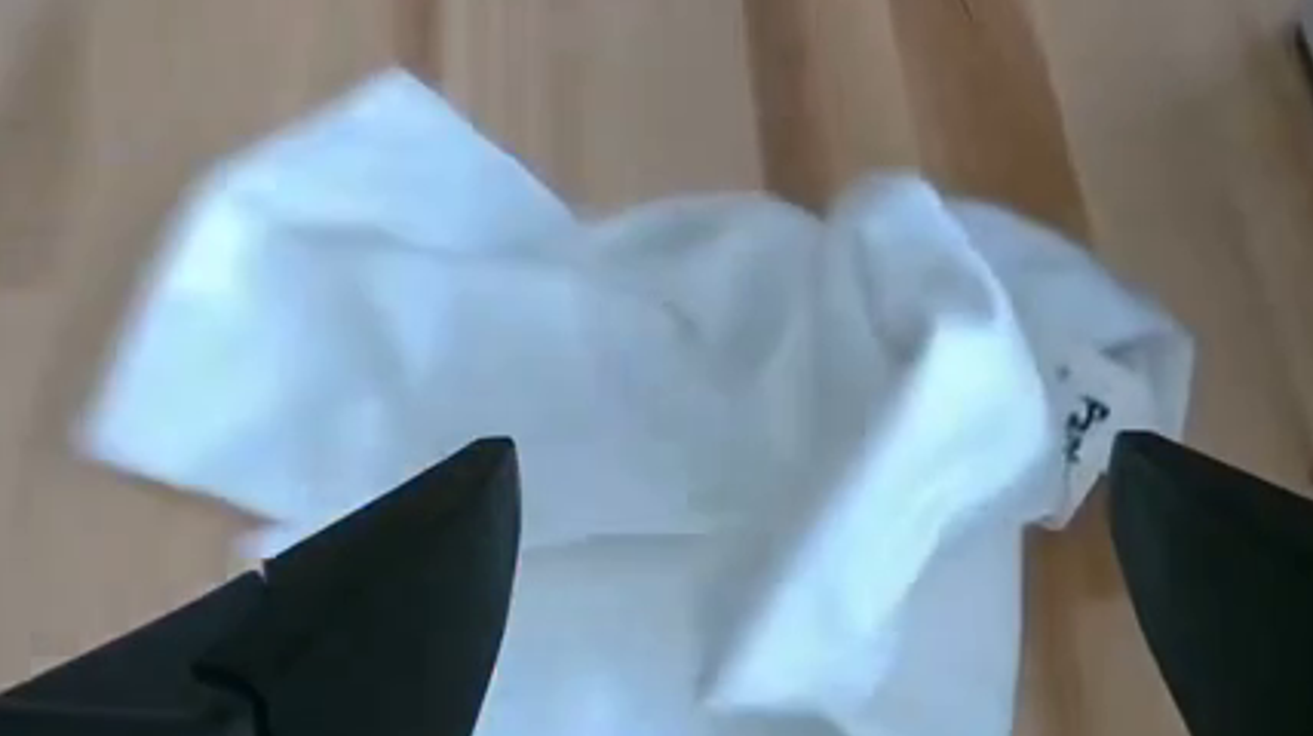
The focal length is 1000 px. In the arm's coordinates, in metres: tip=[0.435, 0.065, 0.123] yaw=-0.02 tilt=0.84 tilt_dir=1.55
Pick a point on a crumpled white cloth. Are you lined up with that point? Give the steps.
Crumpled white cloth: at (658, 335)
Going straight down, the gripper lands at: (790, 620)
Gap right in the picture ≈ -0.030 m
Gap up in the picture ≈ 0.074 m
Picture right, in the arm's axes = (cos(yaw), sin(yaw)) = (cos(-0.02), sin(-0.02)) = (1.000, -0.020)
Picture up, in the arm's axes = (-sin(yaw), cos(yaw)) = (0.020, 1.000)
Move = gap right × picture right + gap up × picture up = -0.030 × (1.000, -0.020) + 0.074 × (0.020, 1.000) = (-0.029, 0.075) m
New position = tip + move = (0.435, 0.065) + (-0.029, 0.075) = (0.406, 0.140) m
Distance to move = √((-0.029)² + 0.075²) = 0.080 m
Lined up (within 0.02 m)? 0.080 ≥ 0.02, so no
